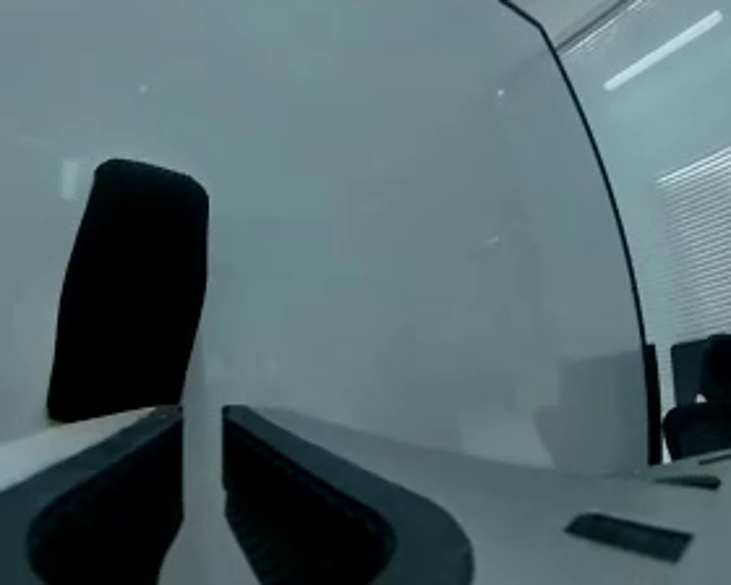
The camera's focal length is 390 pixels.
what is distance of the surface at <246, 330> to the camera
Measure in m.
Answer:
around 0.187 metres
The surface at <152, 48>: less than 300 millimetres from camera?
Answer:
yes
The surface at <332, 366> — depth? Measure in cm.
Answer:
around 21.7 centimetres
